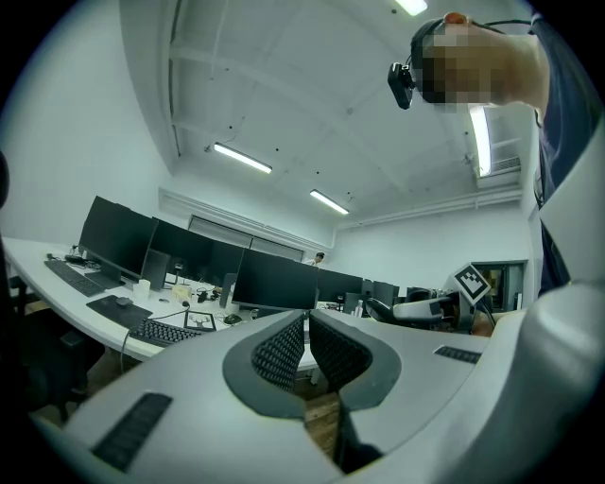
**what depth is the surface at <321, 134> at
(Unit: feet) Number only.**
7.5

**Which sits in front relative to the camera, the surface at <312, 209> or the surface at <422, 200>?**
surface at <422, 200>

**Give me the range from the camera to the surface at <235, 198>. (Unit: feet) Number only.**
11.5

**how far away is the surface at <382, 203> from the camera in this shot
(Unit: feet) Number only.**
12.2

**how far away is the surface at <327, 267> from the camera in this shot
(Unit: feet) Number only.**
15.9

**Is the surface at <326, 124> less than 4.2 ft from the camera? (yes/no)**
No

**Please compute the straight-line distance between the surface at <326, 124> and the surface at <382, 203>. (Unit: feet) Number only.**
8.8

